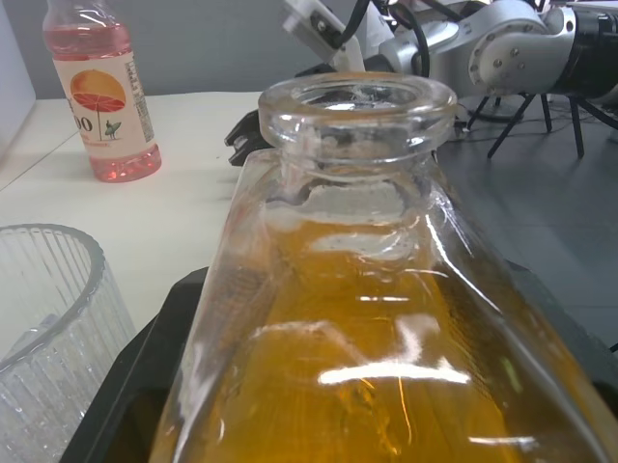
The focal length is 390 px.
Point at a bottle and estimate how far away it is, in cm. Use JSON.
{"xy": [89, 42], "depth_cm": 28.9}
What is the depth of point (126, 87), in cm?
31.0
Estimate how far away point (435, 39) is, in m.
0.27
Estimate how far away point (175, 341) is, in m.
0.07
